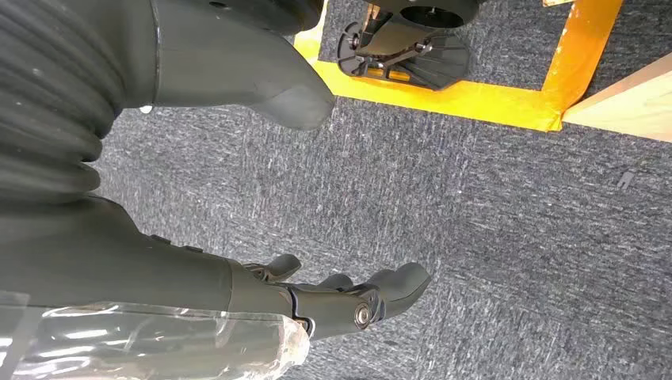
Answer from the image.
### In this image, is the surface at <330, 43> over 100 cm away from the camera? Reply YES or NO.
NO

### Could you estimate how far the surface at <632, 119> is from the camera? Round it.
About 41 cm

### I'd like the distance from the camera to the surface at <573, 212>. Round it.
About 57 cm

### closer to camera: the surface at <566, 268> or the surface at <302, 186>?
The surface at <566, 268>

